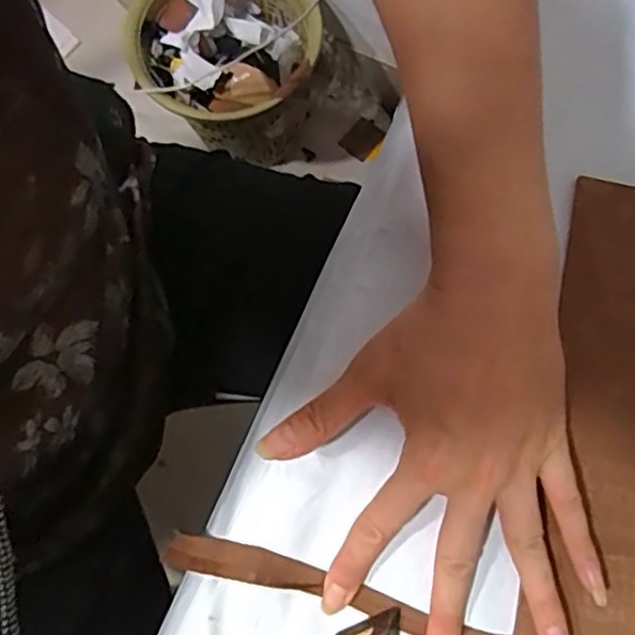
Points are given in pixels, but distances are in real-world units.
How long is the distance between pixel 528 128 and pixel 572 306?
0.380 feet

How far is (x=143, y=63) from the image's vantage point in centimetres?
90.6

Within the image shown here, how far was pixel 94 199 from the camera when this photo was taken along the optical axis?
0.302 m

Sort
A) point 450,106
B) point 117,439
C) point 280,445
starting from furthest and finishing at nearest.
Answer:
point 117,439, point 280,445, point 450,106

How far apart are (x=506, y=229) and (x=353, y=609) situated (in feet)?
0.637

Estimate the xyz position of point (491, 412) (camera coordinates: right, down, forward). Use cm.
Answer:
(7.5, 3.9, 28.8)

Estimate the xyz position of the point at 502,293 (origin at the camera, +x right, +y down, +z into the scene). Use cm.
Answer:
(7.6, -1.1, 27.1)

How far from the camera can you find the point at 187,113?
87.9 centimetres

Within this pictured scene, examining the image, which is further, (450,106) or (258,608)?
(258,608)

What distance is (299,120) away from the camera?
1073 mm

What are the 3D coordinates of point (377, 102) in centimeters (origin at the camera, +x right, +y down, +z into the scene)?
(10.4, -36.3, 110.0)

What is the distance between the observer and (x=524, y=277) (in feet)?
0.880

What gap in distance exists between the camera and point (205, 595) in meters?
0.338

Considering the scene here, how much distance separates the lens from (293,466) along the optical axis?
34.6 cm

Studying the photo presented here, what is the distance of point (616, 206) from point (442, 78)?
0.141 meters

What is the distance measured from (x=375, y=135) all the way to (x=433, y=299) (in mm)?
914

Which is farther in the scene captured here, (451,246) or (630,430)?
(630,430)

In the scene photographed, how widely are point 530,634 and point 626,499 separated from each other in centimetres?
7.8

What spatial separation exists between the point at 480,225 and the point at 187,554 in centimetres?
21.3

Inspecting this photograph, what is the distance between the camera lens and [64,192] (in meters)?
0.281

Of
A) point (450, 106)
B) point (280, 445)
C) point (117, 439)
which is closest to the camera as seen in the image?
point (450, 106)

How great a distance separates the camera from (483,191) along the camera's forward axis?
0.867 feet

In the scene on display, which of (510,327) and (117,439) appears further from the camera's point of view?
(117,439)
